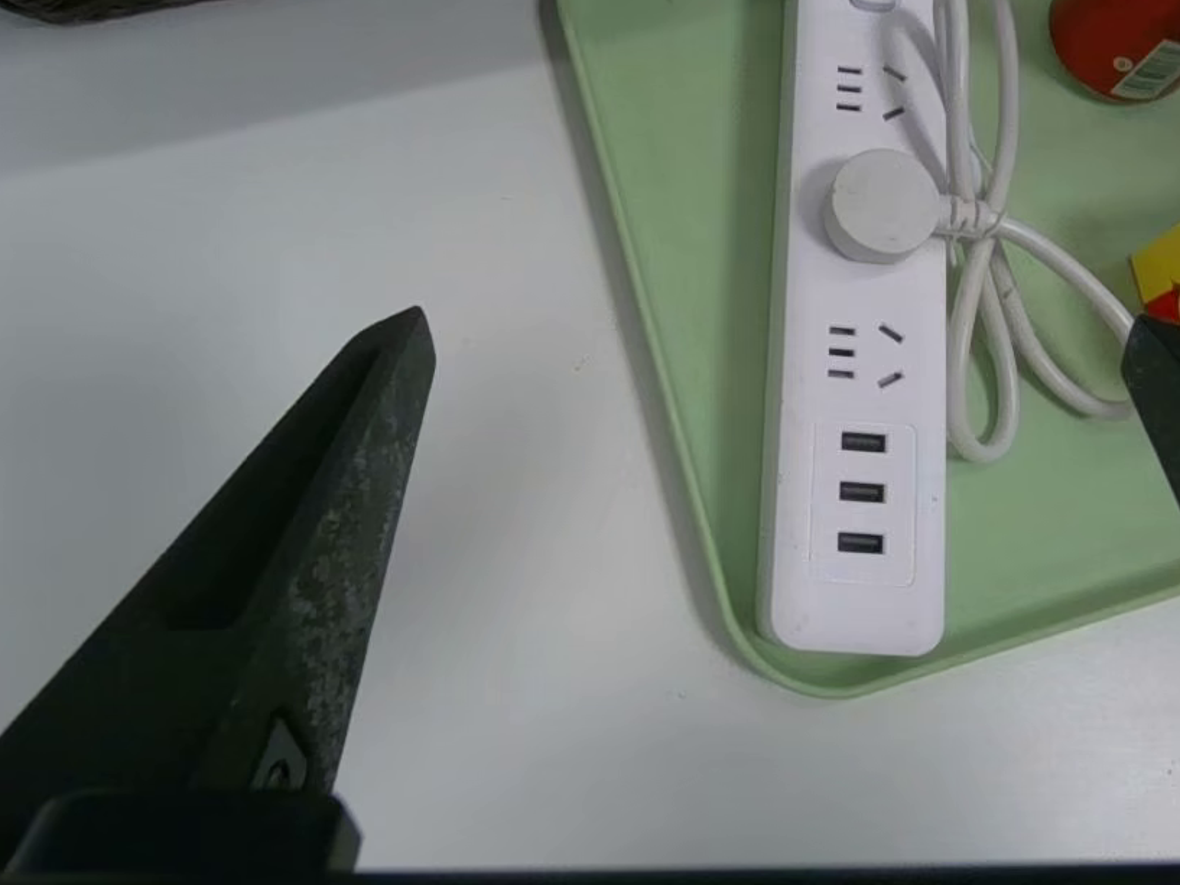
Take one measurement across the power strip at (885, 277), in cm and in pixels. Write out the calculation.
Physical size ~ 5.0 cm
Edges: (775, 275), (945, 279)
Size in pixels = sqrt((945 - 775)**2 + (279 - 275)**2) = 170 px
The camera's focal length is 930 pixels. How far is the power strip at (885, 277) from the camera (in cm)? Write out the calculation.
Distance = focal length * physical size / size in pixels = 930 * 5.0 / 170 = 27.4 cm
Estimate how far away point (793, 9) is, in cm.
30.1
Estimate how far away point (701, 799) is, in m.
0.27
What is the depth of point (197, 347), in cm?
28.8
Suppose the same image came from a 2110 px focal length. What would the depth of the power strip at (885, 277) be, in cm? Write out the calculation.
Distance = focal length * physical size / size in pixels = 2110 * 5.0 / 170 = 62.1 cm
